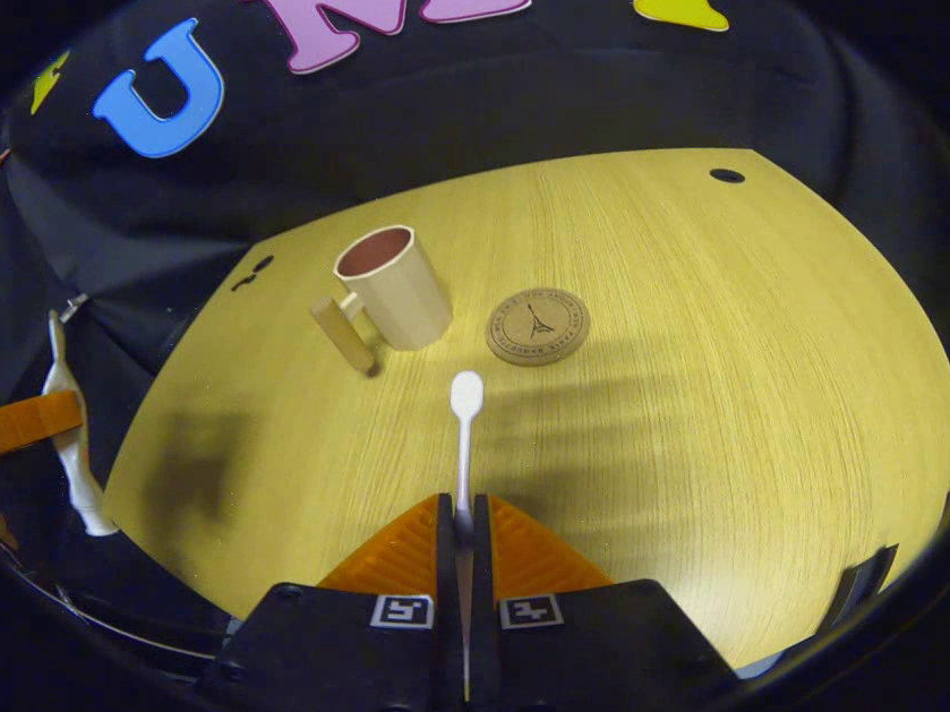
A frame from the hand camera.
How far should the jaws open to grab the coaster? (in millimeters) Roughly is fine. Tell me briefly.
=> Approximately 90 millimetres.
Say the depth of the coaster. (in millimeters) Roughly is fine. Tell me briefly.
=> 309 millimetres or so.
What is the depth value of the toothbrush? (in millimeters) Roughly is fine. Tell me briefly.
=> It's roughly 155 millimetres from the lens.
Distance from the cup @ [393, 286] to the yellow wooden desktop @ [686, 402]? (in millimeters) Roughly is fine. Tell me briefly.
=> 241 millimetres
